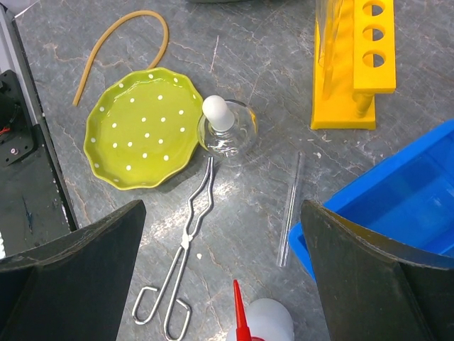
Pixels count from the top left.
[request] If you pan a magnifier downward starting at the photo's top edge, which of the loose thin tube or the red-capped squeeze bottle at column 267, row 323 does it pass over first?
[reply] the loose thin tube
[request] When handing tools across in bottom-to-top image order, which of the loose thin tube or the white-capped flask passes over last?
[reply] the white-capped flask
